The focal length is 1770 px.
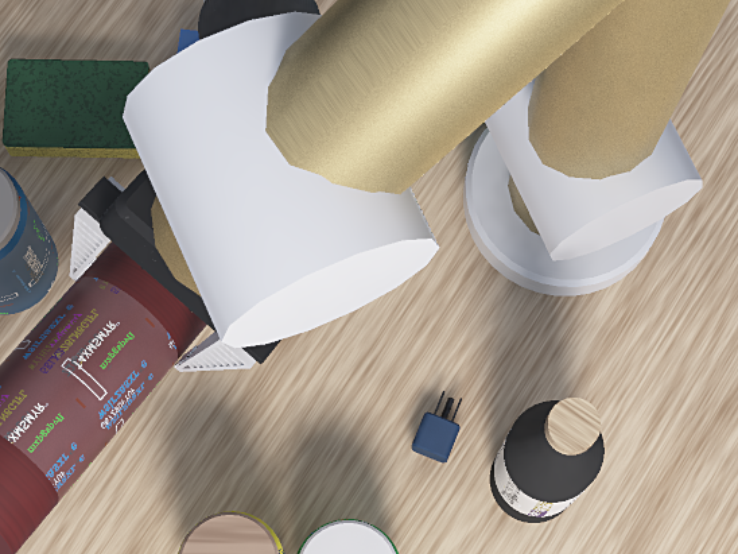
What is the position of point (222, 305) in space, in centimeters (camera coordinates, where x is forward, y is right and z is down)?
(78.3, -6.4, 1.2)

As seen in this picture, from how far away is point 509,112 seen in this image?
110.0 cm

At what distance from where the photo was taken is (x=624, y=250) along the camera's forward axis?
1214mm

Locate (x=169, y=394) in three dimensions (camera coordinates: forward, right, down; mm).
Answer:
(1222, -137, 80)

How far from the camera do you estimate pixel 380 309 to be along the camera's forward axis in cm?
123.8

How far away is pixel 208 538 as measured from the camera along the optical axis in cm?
107.4

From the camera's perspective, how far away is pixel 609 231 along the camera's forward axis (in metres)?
1.12

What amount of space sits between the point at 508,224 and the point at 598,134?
23.3cm

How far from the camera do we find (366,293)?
2.756ft

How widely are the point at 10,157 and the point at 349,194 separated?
0.55 metres

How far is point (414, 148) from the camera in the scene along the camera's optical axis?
76.0cm

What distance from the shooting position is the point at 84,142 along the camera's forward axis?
4.057 feet

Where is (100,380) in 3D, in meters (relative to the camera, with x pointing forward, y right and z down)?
(1.007, -0.151, 0.058)

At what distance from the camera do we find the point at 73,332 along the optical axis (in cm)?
101.3
